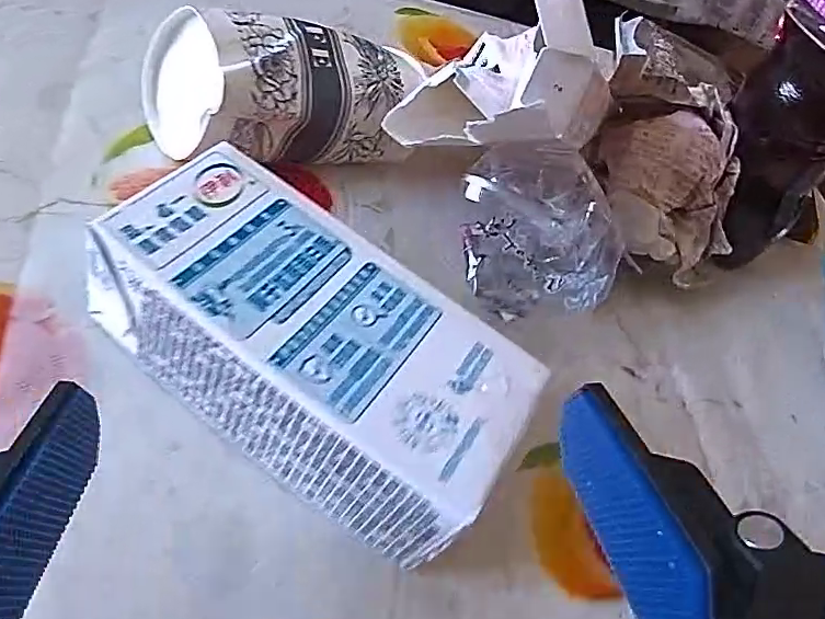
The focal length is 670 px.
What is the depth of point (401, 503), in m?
0.133
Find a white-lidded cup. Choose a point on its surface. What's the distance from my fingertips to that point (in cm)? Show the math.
Where the fingertips would meet: pixel (330, 392), depth ≈ 13.1 cm
White-lidded cup: pixel (284, 89), depth ≈ 21.1 cm
Forward = object depth - fingertip depth = 21.1 - 13.1 = 8.0 cm
Right of the fingertips ≈ -1.5 cm
Down from the fingertips ≈ -7.5 cm
Distance = √(forward² + right² + down²) = √(8.0² + (-1.5)² + (-7.5)²) = 11.1 cm
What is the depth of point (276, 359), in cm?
14.1
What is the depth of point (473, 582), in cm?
15.4
